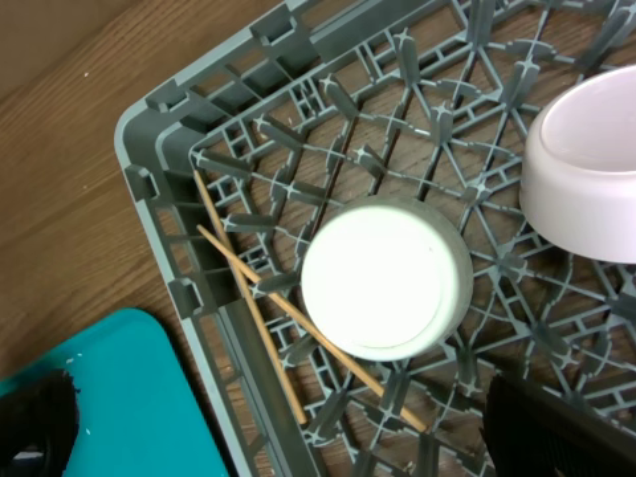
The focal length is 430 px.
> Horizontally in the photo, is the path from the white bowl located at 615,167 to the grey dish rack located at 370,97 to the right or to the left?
left
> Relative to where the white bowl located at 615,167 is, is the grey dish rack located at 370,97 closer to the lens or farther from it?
farther
